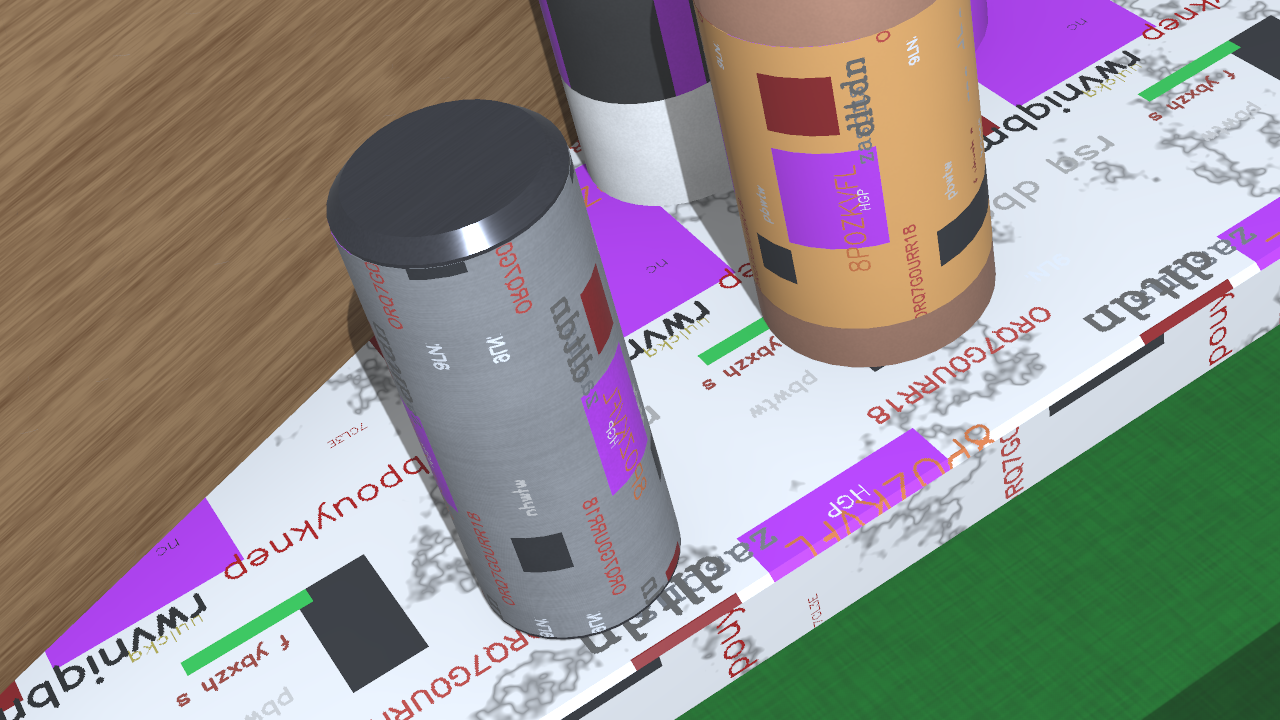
How far into the scene is the spot at pixel (372, 7), counting from the camera?

51.9cm

How far into the scene is the can at pixel (510, 361), counting from the camera?

39.4cm

How far into the scene is the spot at pixel (847, 98), counting from the camera?

44.7cm

How far into the scene is the spot at pixel (181, 451), counting from the camera?

51.5cm

How far into the scene is the spot at pixel (734, 280), counting from the camera?

54.7cm

How far into the scene is the spot at pixel (8, 501), counting from the camera?

47.3cm

How far from the camera would you say the spot at pixel (796, 298) is?

50.2cm

Checking: how far is the spot at pixel (372, 7) from the can at pixel (510, 361)?

16.6cm

